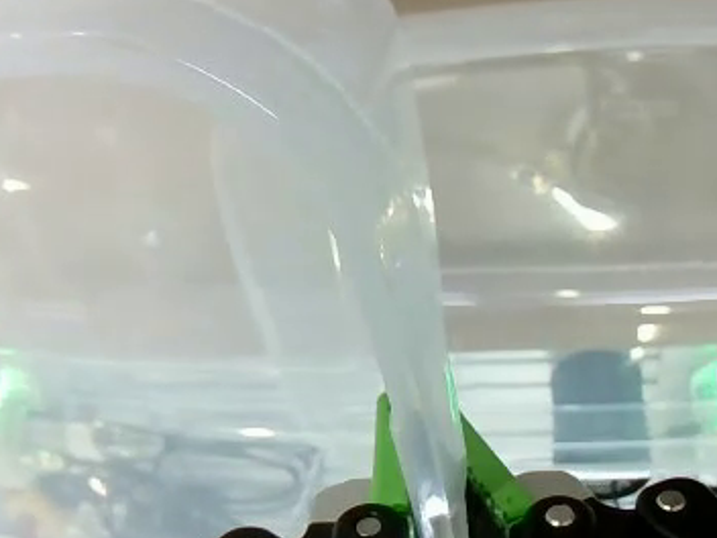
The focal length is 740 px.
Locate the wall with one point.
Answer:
(414,378)

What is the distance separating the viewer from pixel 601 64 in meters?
0.309

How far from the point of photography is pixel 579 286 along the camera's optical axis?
385 millimetres

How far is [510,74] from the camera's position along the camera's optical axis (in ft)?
1.053

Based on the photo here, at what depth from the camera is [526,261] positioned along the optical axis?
0.381 metres

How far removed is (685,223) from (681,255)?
0.021 m

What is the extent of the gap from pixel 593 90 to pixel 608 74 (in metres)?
0.010

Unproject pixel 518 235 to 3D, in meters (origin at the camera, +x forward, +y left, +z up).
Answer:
(0.373, -0.082, 0.017)

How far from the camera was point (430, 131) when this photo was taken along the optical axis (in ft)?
1.130

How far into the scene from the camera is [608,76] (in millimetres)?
312

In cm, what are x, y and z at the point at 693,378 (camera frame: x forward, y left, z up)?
(39.3, -19.2, -6.3)

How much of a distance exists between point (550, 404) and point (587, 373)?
0.092 feet

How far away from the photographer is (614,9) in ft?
0.955

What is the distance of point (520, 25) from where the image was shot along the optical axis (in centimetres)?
30.0

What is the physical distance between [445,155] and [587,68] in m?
0.080
